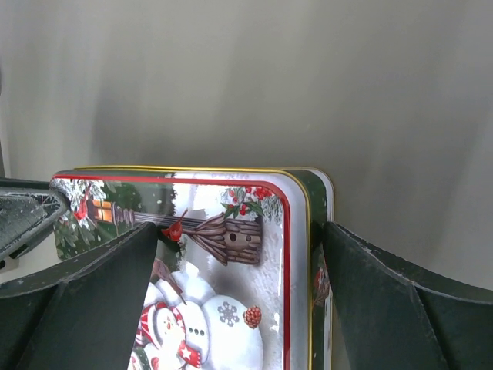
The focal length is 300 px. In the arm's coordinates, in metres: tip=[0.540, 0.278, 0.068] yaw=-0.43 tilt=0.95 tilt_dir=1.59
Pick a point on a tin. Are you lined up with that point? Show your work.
Tin: pixel (239, 298)
Going straight down, the gripper lands at: (238, 228)
Gap right in the image ≈ 0.013 m
Gap up in the image ≈ -0.025 m
Image right, in the arm's axes = (cos(yaw), sin(yaw)) = (cos(-0.43), sin(-0.43)) = (0.909, -0.417)
Image up, in the arm's axes = (-sin(yaw), cos(yaw)) = (0.417, 0.909)
Move = gap right × image right + gap up × image up = 0.013 × (0.909, -0.417) + (-0.025) × (0.417, 0.909) = (0.001, -0.028) m
Target = tip + move = (0.540, 0.278) + (0.001, -0.028) = (0.541, 0.250) m
Distance to move = √(0.001² + (-0.028)²) = 0.028 m
Lined up (within 0.02 m)? 0.028 ≥ 0.02, so no
